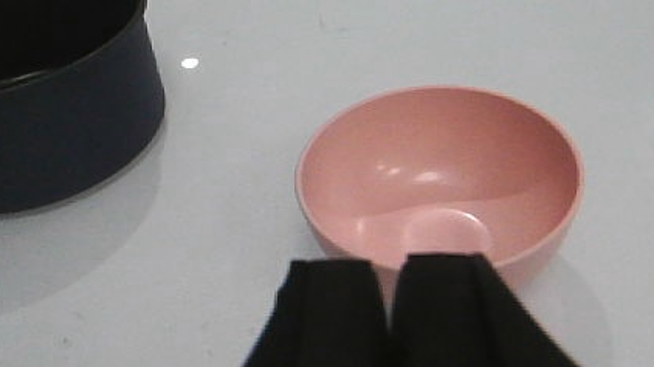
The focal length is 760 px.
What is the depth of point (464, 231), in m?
0.387
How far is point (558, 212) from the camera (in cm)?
34.9
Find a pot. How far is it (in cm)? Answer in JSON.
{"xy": [22, 93], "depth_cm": 38.6}
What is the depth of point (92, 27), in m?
0.538
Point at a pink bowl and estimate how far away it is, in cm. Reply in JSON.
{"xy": [417, 169], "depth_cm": 41.4}
